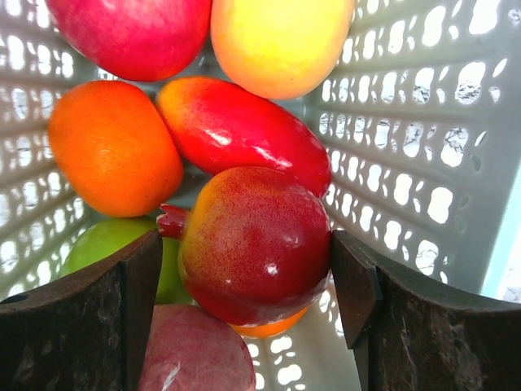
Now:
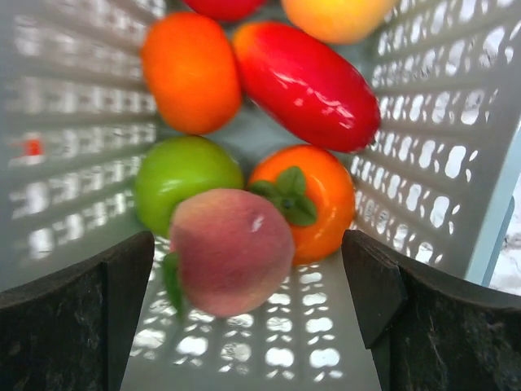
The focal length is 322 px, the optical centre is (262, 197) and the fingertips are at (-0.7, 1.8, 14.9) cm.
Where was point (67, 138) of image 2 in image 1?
out of view
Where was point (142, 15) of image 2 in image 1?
[47, 89]
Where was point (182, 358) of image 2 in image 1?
out of view
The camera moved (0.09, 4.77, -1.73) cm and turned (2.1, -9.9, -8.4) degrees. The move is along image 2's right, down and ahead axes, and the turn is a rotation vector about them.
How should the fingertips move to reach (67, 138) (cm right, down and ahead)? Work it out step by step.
Match in image 1: out of view, so can't triangulate
Depth ≈ 15.1 cm
Right of the camera ≈ -9.3 cm
Down from the camera ≈ -2.8 cm
From the fingertips = (right, down, depth) − fingertips = (-9.3, -2.8, 15.1) − (-0.7, 1.8, 14.9) = (-8.6, -4.6, 0.2) cm
Between the fingers? no
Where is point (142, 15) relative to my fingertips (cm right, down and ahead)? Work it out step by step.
Match in image 1: (47, 89)
Lens distortion: small
With the camera's turn undone = (47, 89) rotated by (-2.1, 9.9, 8.4) degrees = (136, 87)
Disparity in y = 87 − 15 = 72 px
Pixels from centre = 87 − 197 = -110 px
Depth = (focal length × move down − pixels from centre × move ahead) ÷ disparity = (322 × 4.77 − (-110) × (-1.73)) ÷ 72 = (1535.94 − 190.3) ÷ 72 = 1345.64 ÷ 72 = 18.7 cm
Right of the camera ≈ -7.1 cm
Down from the camera ≈ -10.7 cm
From the fingertips = (right, down, depth) − fingertips = (-7.1, -10.7, 18.7) − (-0.7, 1.8, 14.9) = (-6.4, -12.5, 3.8) cm
Between the fingers? no
